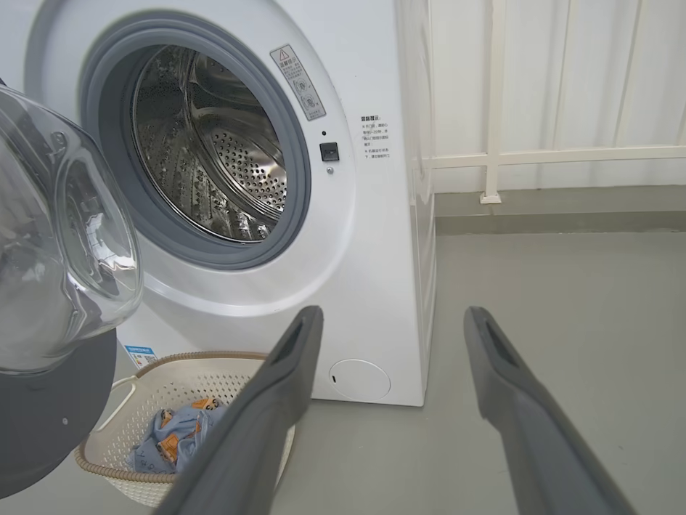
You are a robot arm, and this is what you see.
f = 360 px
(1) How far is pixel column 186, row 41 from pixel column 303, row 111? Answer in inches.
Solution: Roughly 5.7 inches.
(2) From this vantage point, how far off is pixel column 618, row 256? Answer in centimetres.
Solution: Approximately 91.8 centimetres.
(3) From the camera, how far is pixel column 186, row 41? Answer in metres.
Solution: It's roughly 0.404 metres from the lens.
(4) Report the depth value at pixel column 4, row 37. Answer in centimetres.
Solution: Pixel column 4, row 37 sits about 45.5 centimetres away.
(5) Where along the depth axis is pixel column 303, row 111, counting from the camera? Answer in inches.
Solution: The depth is 16.3 inches.
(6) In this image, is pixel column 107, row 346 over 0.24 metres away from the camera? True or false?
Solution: True
